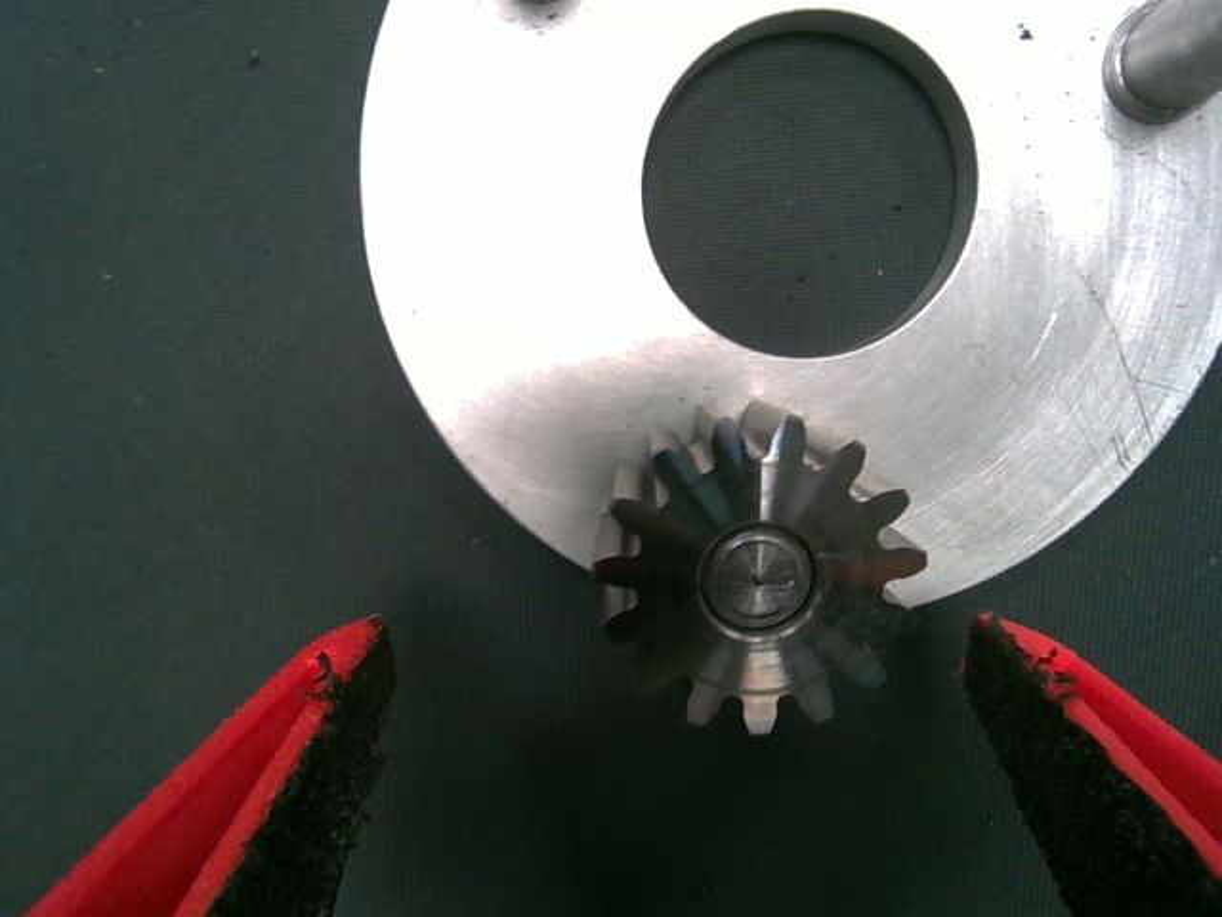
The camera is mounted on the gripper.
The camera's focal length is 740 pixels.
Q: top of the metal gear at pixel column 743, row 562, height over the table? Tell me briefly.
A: Its top is 0.036 m up.
